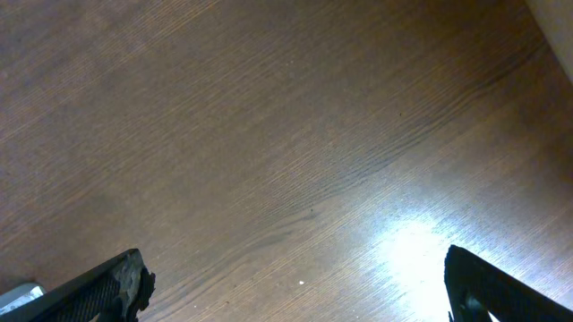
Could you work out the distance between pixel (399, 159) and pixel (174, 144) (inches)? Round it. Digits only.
11
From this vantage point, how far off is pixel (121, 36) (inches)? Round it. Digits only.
13
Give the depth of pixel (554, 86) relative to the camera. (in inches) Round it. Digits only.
15
